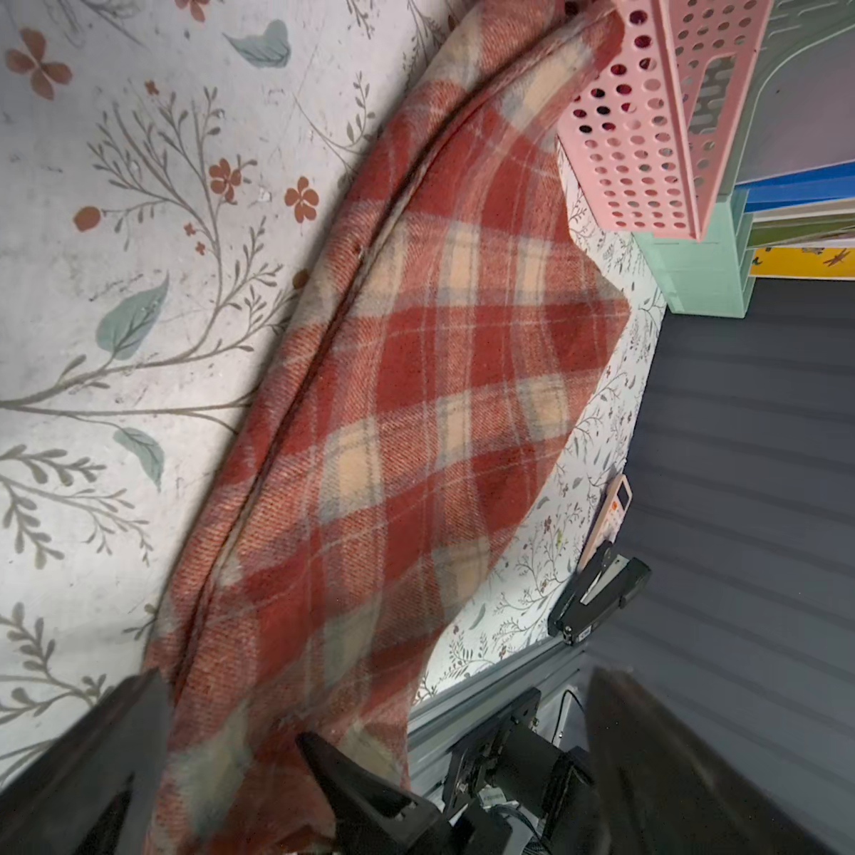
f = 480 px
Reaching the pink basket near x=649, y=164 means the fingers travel 19.5cm to the right, 9.0cm up and 31.3cm forward.
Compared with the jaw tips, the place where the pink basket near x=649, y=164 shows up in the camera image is higher.
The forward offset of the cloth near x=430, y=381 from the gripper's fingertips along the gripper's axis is 19.4cm.
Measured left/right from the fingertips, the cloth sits 3.5cm to the right.
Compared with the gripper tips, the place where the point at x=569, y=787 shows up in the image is lower.
